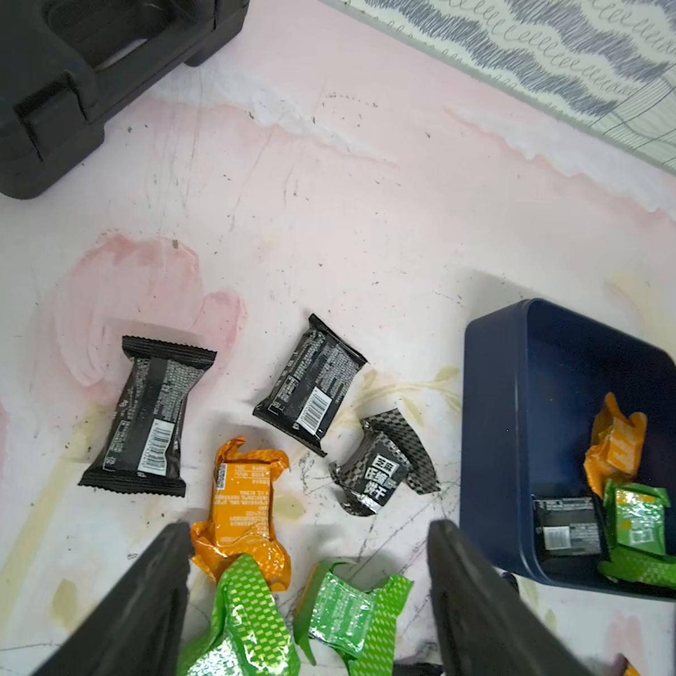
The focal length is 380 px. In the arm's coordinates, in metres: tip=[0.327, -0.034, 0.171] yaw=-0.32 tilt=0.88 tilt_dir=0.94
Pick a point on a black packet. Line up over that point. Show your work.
Black packet: pixel (138, 461)
Where the gripper would land: (225, 507)
Error right in the picture ~ -0.049 m
Error up in the picture ~ 0.023 m
Picture right, in the arm's axes = (cos(yaw), sin(yaw)) = (cos(-0.32), sin(-0.32)) = (0.949, -0.315)
Picture up, in the arm's axes = (-sin(yaw), cos(yaw)) = (0.315, 0.949)
Move = error right * picture right + error up * picture up = -0.049 * (0.949, -0.315) + 0.023 * (0.315, 0.949) = (-0.039, 0.037) m
Target = tip + move = (0.327, -0.034) + (-0.039, 0.037) = (0.288, 0.003) m
Distance to move = sqrt((-0.039)**2 + 0.037**2) = 0.054 m
Lined up already (within 0.02 m)? 0.054 >= 0.02, so no
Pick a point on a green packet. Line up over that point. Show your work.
Green packet: pixel (345, 616)
Where the gripper would land: (225, 507)
Error right in the picture ~ 0.075 m
Error up in the picture ~ -0.056 m
Picture right, in the arm's axes = (cos(yaw), sin(yaw)) = (cos(-0.32), sin(-0.32)) = (0.949, -0.315)
Picture up, in the arm's axes = (-sin(yaw), cos(yaw)) = (0.315, 0.949)
Move = error right * picture right + error up * picture up = 0.075 * (0.949, -0.315) + (-0.056) * (0.315, 0.949) = (0.054, -0.077) m
Target = tip + move = (0.327, -0.034) + (0.054, -0.077) = (0.381, -0.111) m
Distance to move = sqrt(0.054**2 + (-0.077)**2) = 0.094 m
Lined up already (within 0.02 m)? 0.094 >= 0.02, so no
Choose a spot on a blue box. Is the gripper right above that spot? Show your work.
Blue box: pixel (548, 360)
Where the gripper would land: (225, 507)
Error right in the picture ~ 0.297 m
Error up in the picture ~ 0.113 m
Picture right, in the arm's axes = (cos(yaw), sin(yaw)) = (cos(-0.32), sin(-0.32)) = (0.949, -0.315)
Picture up, in the arm's axes = (-sin(yaw), cos(yaw)) = (0.315, 0.949)
Move = error right * picture right + error up * picture up = 0.297 * (0.949, -0.315) + 0.113 * (0.315, 0.949) = (0.317, 0.014) m
Target = tip + move = (0.327, -0.034) + (0.317, 0.014) = (0.644, -0.020) m
Distance to move = sqrt(0.317**2 + 0.014**2) = 0.317 m
Lined up (within 0.02 m)? 0.317 >= 0.02, so no
